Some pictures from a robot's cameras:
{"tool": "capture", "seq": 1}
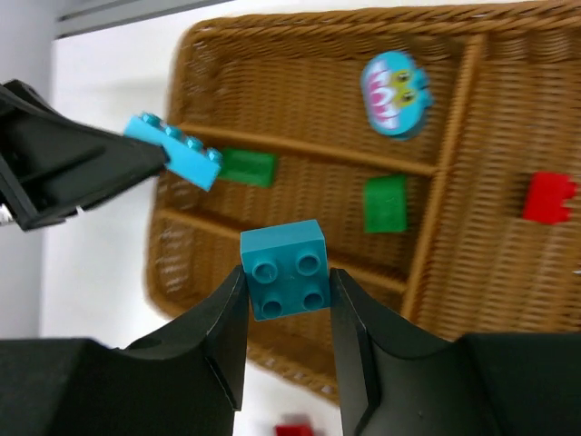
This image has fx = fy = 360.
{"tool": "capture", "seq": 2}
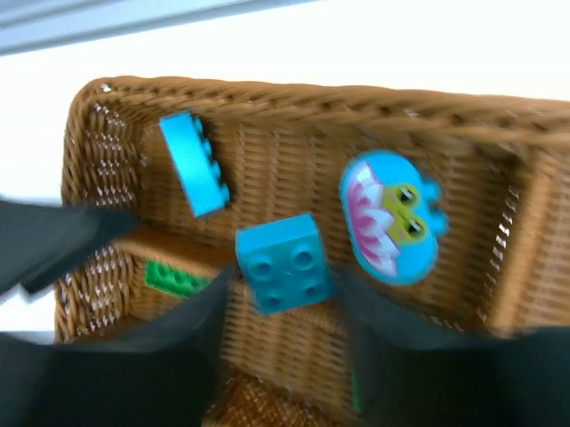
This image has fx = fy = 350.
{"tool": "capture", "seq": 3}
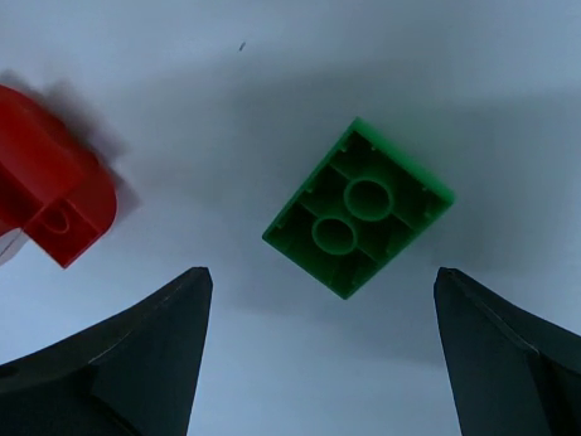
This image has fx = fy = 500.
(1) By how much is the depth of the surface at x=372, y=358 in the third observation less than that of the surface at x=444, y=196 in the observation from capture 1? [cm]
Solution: 6.3
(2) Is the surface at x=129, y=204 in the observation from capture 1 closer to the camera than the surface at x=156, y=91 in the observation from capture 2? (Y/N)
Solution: N
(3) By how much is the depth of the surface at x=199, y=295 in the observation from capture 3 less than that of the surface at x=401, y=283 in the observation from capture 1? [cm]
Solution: 11.3
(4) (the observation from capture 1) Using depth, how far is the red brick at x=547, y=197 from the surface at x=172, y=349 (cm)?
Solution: 24.1
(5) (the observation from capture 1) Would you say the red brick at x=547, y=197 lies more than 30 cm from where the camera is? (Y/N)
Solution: N
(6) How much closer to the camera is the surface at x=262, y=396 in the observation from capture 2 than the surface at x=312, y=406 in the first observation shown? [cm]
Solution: 11.8
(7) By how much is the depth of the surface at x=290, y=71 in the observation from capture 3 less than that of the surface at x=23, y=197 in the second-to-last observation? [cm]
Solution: 23.4
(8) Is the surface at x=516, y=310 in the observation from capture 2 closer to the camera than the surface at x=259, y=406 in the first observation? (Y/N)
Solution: Y
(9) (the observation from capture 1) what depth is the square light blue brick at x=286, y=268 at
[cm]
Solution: 13.3
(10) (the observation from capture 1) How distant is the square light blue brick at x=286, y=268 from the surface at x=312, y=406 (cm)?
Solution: 27.4
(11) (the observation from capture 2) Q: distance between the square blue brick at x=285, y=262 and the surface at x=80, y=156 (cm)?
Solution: 17.8
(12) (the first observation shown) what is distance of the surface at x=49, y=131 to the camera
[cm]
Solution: 20.8
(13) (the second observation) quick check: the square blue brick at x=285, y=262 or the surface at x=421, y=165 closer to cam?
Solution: square blue brick at x=285, y=262
